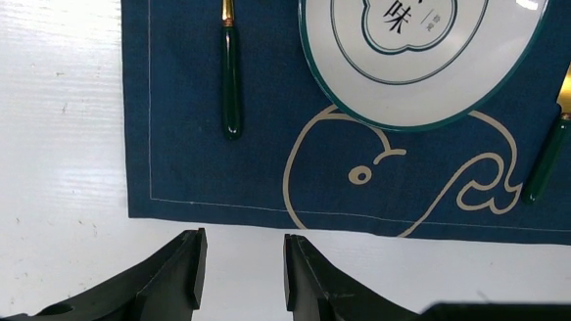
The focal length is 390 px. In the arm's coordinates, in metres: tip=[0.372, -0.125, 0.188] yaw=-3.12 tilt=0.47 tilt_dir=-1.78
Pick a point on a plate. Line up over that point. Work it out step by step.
Plate: at (410, 42)
Going straight down, the gripper lands at: (226, 131)
Gap right in the picture ≈ 0.138 m
Gap up in the picture ≈ 0.066 m
Picture right, in the arm's axes = (cos(yaw), sin(yaw)) = (cos(-3.12), sin(-3.12)) = (-1.000, -0.022)
Picture up, in the arm's axes = (-sin(yaw), cos(yaw)) = (0.022, -1.000)
Move = gap right × picture right + gap up × picture up = 0.138 × (-1.000, -0.022) + 0.066 × (0.022, -1.000) = (-0.137, -0.069) m
Target = tip + move = (0.372, -0.125) + (-0.137, -0.069) = (0.235, -0.194) m
Length of the move = √((-0.137)² + (-0.069)²) = 0.153 m
Already lined up (within 0.02 m)? 0.153 ≥ 0.02, so no
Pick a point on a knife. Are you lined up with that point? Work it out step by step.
Knife: at (232, 104)
Going straight down, the gripper lands at: (226, 131)
Gap right in the picture ≈ 0.005 m
Gap up in the picture ≈ 0.021 m
Picture right, in the arm's axes = (cos(yaw), sin(yaw)) = (cos(-3.12), sin(-3.12)) = (-1.000, -0.022)
Picture up, in the arm's axes = (-sin(yaw), cos(yaw)) = (0.022, -1.000)
Move = gap right × picture right + gap up × picture up = 0.005 × (-1.000, -0.022) + 0.021 × (0.022, -1.000) = (-0.005, -0.021) m
Target = tip + move = (0.372, -0.125) + (-0.005, -0.021) = (0.367, -0.146) m
Length of the move = √((-0.005)² + (-0.021)²) = 0.022 m
Lined up (within 0.02 m)? 0.022 ≥ 0.02, so no
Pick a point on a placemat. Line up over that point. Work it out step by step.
Placemat: at (309, 167)
Going straight down, the gripper lands at: (226, 131)
Gap right in the picture ≈ 0.068 m
Gap up in the picture ≈ -0.033 m
Picture right, in the arm's axes = (cos(yaw), sin(yaw)) = (cos(-3.12), sin(-3.12)) = (-1.000, -0.022)
Picture up, in the arm's axes = (-sin(yaw), cos(yaw)) = (0.022, -1.000)
Move = gap right × picture right + gap up × picture up = 0.068 × (-1.000, -0.022) + (-0.033) × (0.022, -1.000) = (-0.069, 0.032) m
Target = tip + move = (0.372, -0.125) + (-0.069, 0.032) = (0.303, -0.093) m
Length of the move = √((-0.069)² + 0.032²) = 0.076 m
Already lined up (within 0.02 m)? 0.076 ≥ 0.02, so no
